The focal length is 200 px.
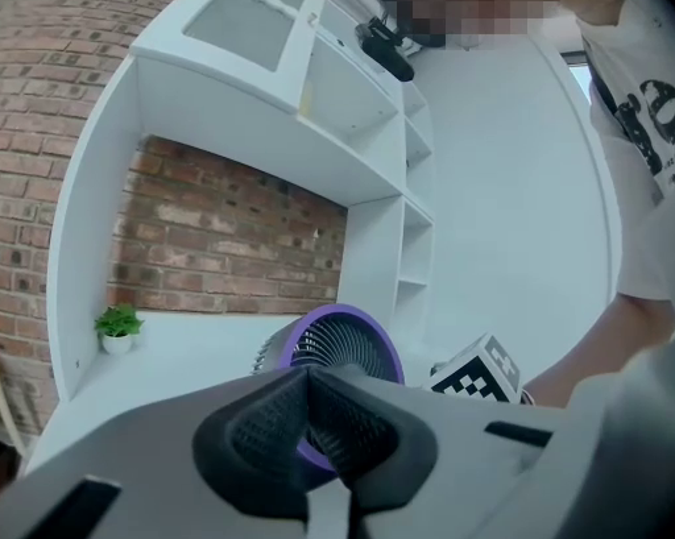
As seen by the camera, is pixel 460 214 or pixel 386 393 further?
pixel 460 214

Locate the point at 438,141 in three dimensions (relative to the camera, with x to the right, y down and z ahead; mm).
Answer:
(505, -610, 846)

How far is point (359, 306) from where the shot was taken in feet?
2.24

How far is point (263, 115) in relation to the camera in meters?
0.32

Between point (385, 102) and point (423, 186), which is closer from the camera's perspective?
point (385, 102)

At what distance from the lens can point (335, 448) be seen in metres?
0.08

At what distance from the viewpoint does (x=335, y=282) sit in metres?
0.89

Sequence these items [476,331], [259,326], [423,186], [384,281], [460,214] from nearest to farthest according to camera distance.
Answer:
[259,326] < [384,281] < [476,331] < [460,214] < [423,186]

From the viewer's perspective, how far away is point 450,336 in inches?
29.62

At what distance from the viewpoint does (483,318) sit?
692mm

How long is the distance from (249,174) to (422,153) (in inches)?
30.22

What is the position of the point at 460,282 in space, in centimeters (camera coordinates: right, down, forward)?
(49.3, 5.2, 75.6)

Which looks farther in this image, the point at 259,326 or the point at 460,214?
the point at 460,214

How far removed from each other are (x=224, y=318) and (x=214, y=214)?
0.31 meters

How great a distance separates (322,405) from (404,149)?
768 mm

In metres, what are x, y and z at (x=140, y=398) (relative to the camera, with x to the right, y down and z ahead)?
(-0.467, 0.326, 0.293)

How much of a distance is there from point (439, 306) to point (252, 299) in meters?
0.73

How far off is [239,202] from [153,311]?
0.41 m

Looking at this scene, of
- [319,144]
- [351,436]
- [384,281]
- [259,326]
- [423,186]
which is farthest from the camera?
[423,186]

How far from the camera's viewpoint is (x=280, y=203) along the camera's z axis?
2.179ft

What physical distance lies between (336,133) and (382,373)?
85.8 centimetres

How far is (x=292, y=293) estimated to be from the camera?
72.7cm

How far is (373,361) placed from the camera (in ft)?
0.74
